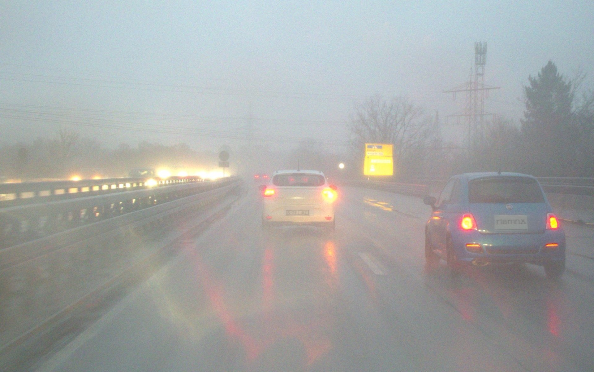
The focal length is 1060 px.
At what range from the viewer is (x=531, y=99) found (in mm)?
13736

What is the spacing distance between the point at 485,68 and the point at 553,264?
2.64 meters

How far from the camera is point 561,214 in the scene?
44.9ft

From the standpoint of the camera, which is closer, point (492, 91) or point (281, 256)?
point (492, 91)

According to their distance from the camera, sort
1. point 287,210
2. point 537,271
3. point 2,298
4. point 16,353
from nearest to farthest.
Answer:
point 16,353, point 2,298, point 537,271, point 287,210

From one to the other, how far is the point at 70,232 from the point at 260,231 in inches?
377

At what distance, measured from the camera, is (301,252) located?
23399mm

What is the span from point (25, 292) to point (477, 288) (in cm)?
567

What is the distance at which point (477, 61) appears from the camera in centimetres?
1365

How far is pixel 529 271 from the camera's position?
44.4 feet

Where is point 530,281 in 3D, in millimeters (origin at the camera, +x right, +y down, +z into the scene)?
(3020, 1267, 13608)

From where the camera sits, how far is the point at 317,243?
2345 centimetres

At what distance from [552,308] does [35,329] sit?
702cm

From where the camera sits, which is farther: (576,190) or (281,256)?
(281,256)

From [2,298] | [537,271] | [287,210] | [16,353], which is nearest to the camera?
[16,353]

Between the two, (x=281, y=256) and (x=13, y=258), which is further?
(x=281, y=256)

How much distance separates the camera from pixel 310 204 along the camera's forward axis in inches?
923

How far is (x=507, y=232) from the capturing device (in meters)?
13.7

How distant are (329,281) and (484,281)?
9904 mm

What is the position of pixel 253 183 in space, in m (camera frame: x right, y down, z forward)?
(-0.92, 0.03, 23.47)

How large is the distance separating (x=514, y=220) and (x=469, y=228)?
59 centimetres

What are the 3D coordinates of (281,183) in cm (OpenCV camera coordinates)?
(-29, 3, 2339)

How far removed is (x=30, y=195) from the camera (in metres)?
17.5
